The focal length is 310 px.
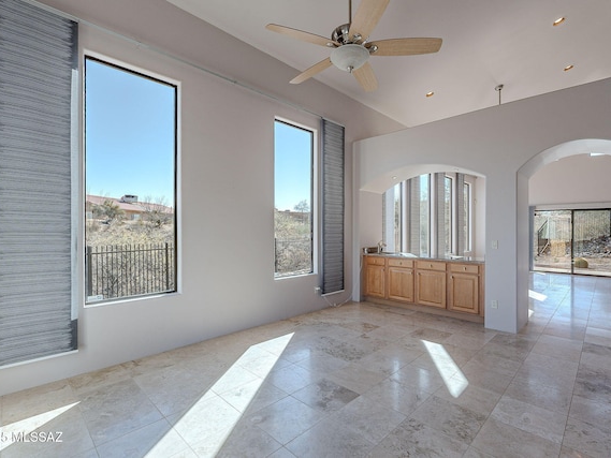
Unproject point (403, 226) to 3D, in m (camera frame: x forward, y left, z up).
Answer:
(7.73, -2.45, 0.05)

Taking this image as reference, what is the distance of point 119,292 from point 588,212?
38.6 feet

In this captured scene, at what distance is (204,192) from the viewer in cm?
380

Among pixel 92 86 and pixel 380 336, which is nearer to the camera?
pixel 92 86

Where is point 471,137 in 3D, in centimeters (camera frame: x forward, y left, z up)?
(436, -236, 129)

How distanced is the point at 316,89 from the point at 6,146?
4014 mm

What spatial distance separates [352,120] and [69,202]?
4.65m

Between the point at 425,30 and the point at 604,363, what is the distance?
429 centimetres

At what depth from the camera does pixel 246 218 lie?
424 centimetres

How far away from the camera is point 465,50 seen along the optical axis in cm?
444

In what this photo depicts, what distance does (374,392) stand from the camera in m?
2.61

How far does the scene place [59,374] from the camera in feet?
9.39

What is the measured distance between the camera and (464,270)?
4.64 meters

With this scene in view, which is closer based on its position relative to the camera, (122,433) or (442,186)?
(122,433)

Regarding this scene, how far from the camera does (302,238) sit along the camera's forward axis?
515 cm

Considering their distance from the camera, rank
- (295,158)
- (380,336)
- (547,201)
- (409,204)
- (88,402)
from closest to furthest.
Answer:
(88,402)
(380,336)
(295,158)
(409,204)
(547,201)

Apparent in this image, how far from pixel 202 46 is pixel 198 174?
154cm

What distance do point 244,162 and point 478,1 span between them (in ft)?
10.8

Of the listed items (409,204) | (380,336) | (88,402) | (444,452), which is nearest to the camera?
(444,452)

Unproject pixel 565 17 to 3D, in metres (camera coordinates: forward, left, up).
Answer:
(3.80, -3.23, 2.63)

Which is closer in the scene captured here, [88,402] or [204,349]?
[88,402]

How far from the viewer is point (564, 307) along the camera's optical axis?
17.5 ft

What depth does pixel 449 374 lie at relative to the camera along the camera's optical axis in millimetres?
2903
